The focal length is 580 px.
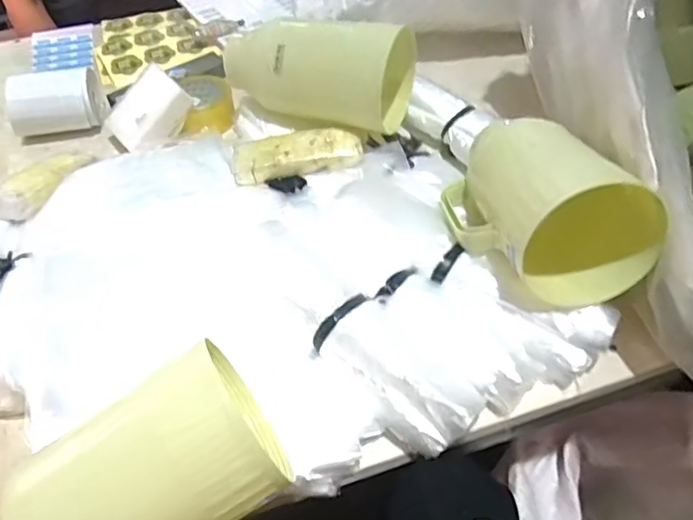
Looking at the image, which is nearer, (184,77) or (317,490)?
(317,490)

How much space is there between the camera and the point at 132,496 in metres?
0.410

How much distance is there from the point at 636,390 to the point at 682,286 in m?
0.165

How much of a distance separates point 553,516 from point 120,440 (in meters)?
0.595

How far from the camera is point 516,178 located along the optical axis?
614mm

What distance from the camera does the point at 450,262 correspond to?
2.137ft

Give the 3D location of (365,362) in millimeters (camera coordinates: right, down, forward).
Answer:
(18, 99, 554)

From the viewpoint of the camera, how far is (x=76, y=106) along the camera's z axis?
842 mm

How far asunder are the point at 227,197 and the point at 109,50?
474 mm

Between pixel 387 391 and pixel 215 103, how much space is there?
1.862 ft

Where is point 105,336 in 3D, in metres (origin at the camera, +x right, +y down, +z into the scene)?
(-0.251, 0.080, 0.581)

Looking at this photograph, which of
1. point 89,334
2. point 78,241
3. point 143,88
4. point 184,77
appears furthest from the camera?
point 184,77

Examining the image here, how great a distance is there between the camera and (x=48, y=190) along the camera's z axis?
0.725 metres

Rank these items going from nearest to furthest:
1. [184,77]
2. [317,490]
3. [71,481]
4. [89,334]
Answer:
[71,481] → [317,490] → [89,334] → [184,77]

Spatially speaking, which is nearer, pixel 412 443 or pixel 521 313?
pixel 412 443

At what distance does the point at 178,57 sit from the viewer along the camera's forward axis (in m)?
1.008

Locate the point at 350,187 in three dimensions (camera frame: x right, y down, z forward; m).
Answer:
(0.004, -0.090, 0.725)

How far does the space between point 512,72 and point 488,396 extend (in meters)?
0.644

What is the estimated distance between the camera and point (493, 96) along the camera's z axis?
0.995 metres

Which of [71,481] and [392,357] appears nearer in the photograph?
[71,481]

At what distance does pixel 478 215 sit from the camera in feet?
2.330

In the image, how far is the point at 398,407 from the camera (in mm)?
544

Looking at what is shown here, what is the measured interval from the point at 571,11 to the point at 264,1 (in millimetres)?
631
